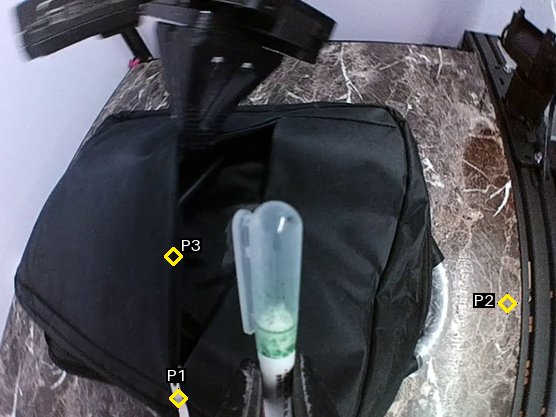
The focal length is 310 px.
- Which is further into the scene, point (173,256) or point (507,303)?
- My answer is point (507,303).
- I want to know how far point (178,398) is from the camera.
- It's about 16.0 cm away.
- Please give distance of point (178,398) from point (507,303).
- Just about 30.4 cm.
